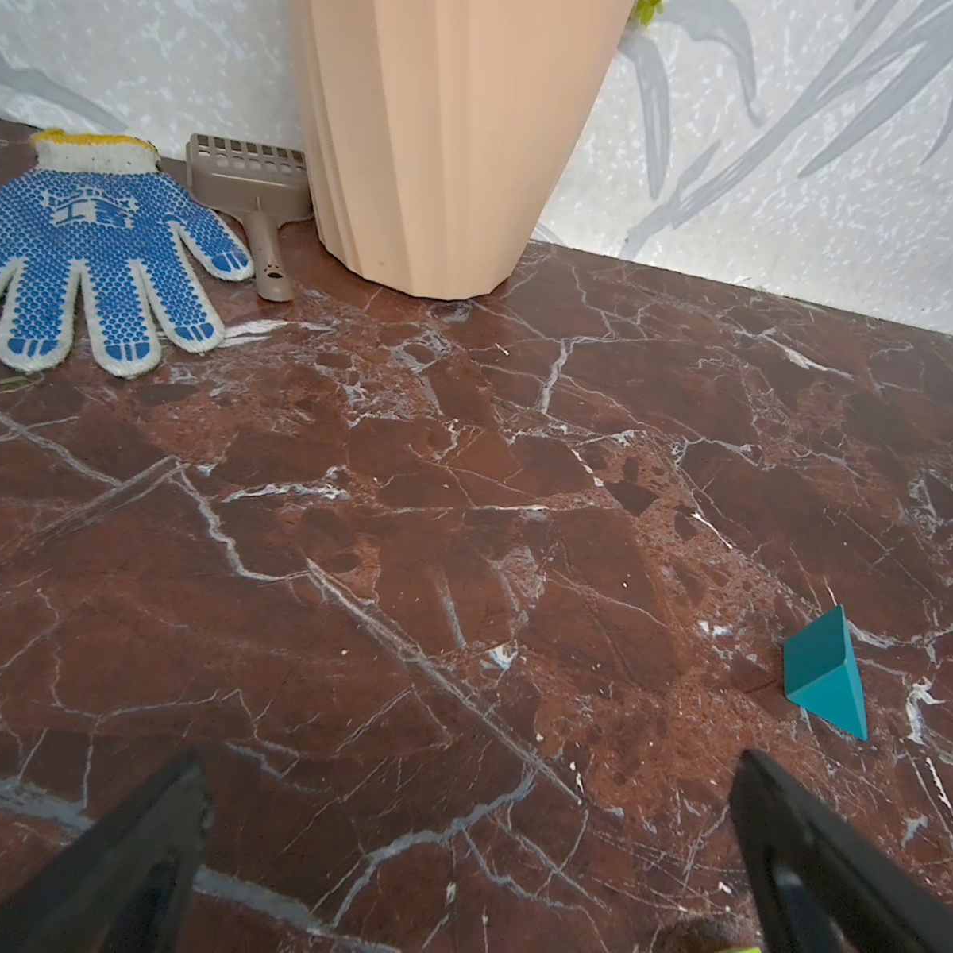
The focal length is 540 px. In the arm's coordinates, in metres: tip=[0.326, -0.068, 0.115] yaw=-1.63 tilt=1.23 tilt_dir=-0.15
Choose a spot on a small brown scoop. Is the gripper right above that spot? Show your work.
Small brown scoop: at (255, 189)
Going straight down, the gripper lands at: (384, 885)
Gap right in the picture: about -0.130 m
Gap up in the picture: about 0.364 m
Picture right, in the arm's axes = (cos(yaw), sin(yaw)) = (cos(-1.63), sin(-1.63)) = (-0.059, -0.998)
Picture up, in the arm's axes = (-sin(yaw), cos(yaw)) = (0.998, -0.059)
Move = gap right * picture right + gap up * picture up = -0.130 * (-0.059, -0.998) + 0.364 * (0.998, -0.059) = (0.371, 0.108) m
Goal = tip + move = (0.326, -0.068) + (0.371, 0.108) = (0.697, 0.040) m
Distance to move = sqrt(0.371^2 + 0.108^2) = 0.386 m
Lined up (within 0.02 m)? 0.386 >= 0.02, so no
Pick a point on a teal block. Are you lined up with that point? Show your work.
Teal block: at (824, 672)
Going straight down, the gripper lands at: (384, 885)
Gap right in the picture: about 0.182 m
Gap up in the picture: about 0.071 m
Picture right, in the arm's axes = (cos(yaw), sin(yaw)) = (cos(-1.63), sin(-1.63)) = (-0.059, -0.998)
Picture up, in the arm's axes = (-sin(yaw), cos(yaw)) = (0.998, -0.059)
Move = gap right * picture right + gap up * picture up = 0.182 * (-0.059, -0.998) + 0.071 * (0.998, -0.059) = (0.060, -0.186) m
Goal = tip + move = (0.326, -0.068) + (0.060, -0.186) = (0.386, -0.254) m
Distance to move = sqrt(0.060^2 + (-0.186)^2) = 0.195 m
Lined up (within 0.02 m)? 0.195 >= 0.02, so no
